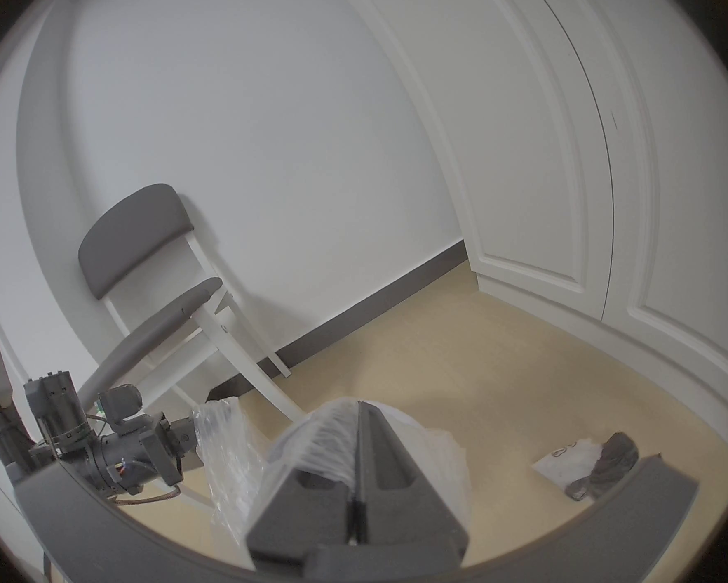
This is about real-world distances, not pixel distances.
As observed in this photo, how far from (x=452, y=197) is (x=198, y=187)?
740 mm

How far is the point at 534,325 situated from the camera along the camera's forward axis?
0.462m

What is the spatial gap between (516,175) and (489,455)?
1.681 feet

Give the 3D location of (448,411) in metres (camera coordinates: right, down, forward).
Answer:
(0.181, 0.250, 0.396)

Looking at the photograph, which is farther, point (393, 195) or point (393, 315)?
point (393, 315)

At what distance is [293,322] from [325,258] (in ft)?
0.820

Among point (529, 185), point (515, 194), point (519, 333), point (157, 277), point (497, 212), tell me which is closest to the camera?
point (529, 185)

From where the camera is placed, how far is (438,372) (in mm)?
495

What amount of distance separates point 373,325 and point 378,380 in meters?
0.258

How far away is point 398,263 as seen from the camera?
2.586ft

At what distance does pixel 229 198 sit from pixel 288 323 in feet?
1.498

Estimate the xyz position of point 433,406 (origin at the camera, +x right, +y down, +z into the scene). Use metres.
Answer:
(0.155, 0.251, 0.425)

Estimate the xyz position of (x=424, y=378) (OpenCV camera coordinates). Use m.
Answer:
(0.153, 0.214, 0.498)

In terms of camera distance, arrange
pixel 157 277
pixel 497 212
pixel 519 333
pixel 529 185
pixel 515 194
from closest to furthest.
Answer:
pixel 529 185
pixel 515 194
pixel 497 212
pixel 519 333
pixel 157 277

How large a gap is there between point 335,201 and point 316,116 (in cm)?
28.4

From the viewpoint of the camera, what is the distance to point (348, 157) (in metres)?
0.618

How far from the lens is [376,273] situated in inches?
30.39

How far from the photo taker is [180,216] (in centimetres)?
45.8

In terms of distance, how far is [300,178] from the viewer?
0.592 m

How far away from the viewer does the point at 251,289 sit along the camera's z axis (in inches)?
25.54

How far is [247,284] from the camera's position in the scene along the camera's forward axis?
63.9cm

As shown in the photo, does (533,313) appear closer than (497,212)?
No
